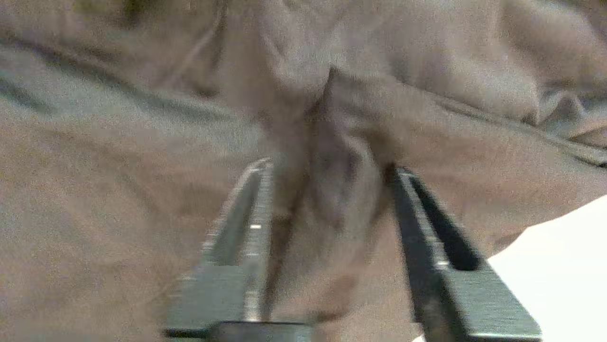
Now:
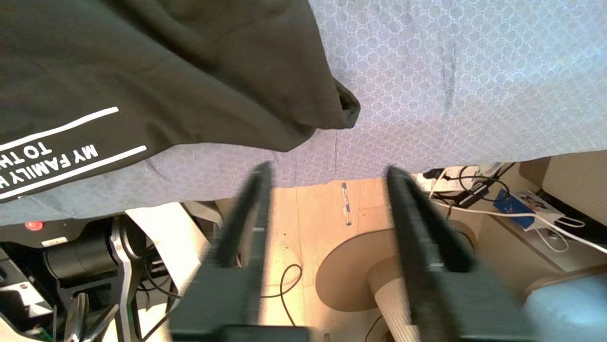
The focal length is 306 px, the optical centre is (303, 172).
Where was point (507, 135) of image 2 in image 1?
out of view
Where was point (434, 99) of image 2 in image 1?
out of view
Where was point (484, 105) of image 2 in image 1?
out of view
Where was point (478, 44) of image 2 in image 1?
out of view
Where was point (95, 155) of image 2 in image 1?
out of view
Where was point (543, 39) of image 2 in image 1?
out of view
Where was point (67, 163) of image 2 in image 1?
out of view
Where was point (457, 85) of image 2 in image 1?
out of view
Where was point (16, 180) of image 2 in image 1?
out of view
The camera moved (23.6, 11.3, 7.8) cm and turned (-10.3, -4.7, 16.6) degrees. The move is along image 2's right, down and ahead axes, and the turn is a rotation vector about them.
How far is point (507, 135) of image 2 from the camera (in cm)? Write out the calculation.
Same point in image 1: out of view, so can't triangulate
Depth ≈ 25.7 cm
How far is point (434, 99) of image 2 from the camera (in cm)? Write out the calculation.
Same point in image 1: out of view, so can't triangulate
Depth ≈ 22.1 cm
